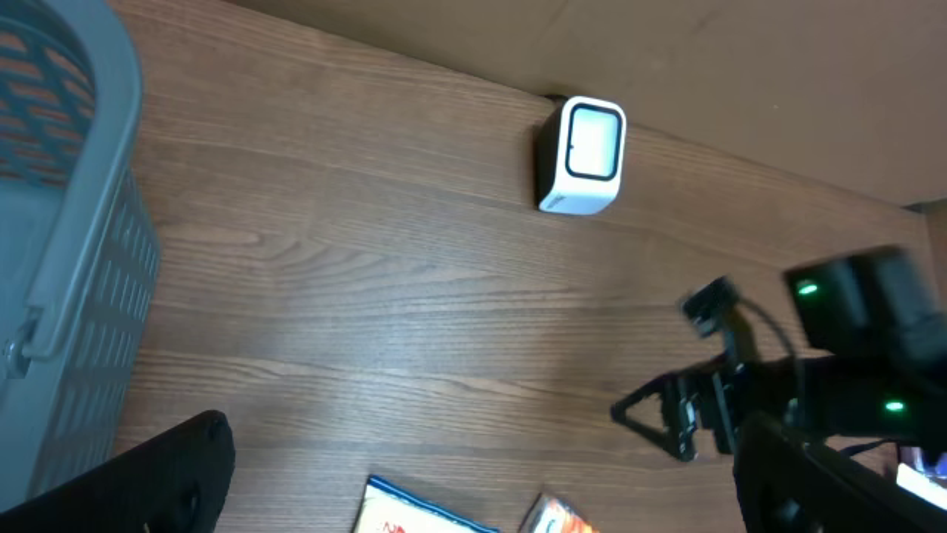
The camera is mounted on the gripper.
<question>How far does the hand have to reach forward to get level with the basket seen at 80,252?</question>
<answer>Approx. 0.111 meters.</answer>
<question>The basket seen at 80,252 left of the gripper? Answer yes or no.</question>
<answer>Yes.</answer>
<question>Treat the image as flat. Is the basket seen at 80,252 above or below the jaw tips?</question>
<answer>Above.</answer>
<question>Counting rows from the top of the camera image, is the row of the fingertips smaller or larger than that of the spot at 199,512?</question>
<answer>Smaller.</answer>
